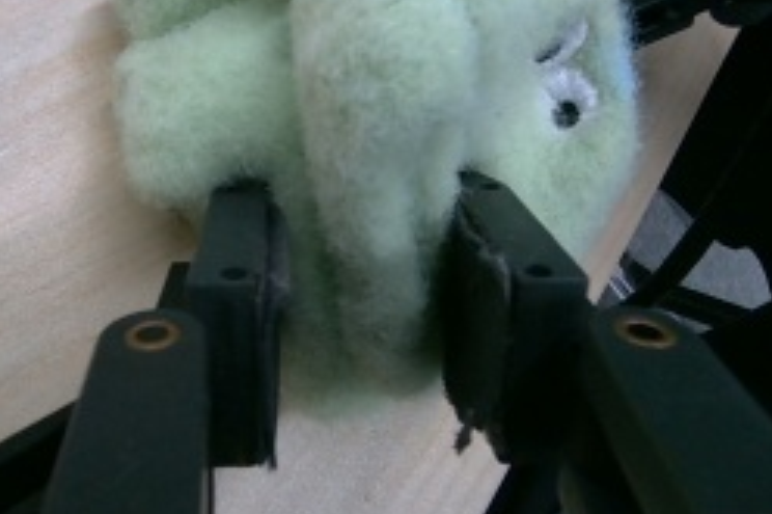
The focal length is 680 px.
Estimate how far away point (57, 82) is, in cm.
10.9
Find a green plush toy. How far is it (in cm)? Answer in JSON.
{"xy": [378, 23], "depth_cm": 8.0}
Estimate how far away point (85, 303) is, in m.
0.099
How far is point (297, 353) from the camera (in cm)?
9.3
